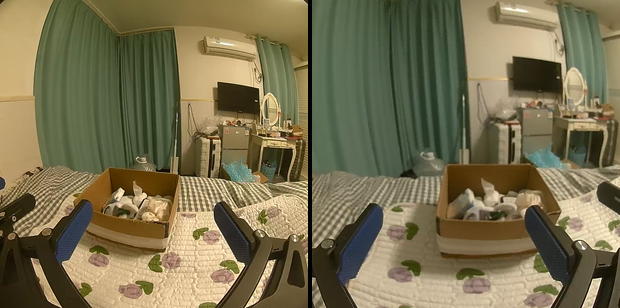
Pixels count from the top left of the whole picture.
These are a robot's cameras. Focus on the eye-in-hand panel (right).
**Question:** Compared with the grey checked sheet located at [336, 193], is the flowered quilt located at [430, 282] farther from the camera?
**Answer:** nope

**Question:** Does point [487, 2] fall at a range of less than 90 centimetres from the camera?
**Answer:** nope

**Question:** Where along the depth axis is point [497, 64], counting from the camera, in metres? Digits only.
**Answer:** 2.063

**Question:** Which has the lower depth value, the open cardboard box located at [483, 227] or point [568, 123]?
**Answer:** open cardboard box located at [483, 227]

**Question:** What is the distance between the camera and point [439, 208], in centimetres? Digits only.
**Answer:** 29.4

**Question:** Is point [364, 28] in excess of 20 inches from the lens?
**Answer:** yep

